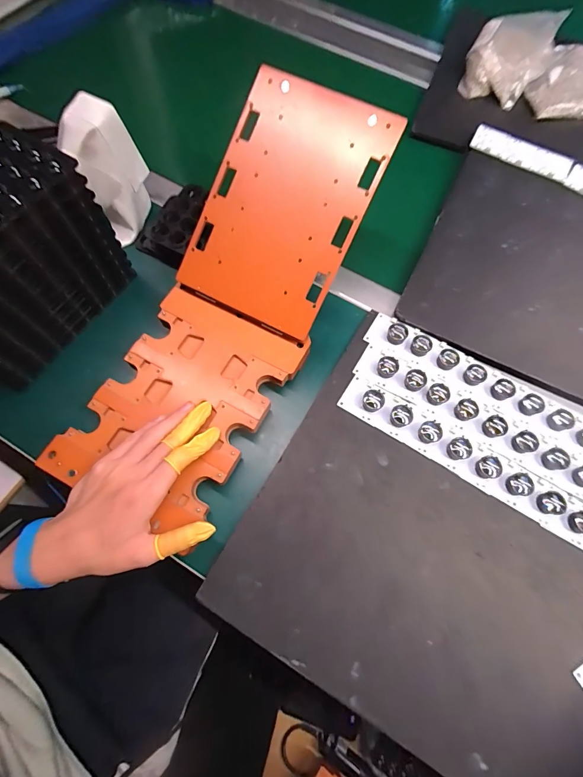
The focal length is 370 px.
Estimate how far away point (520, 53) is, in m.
0.581
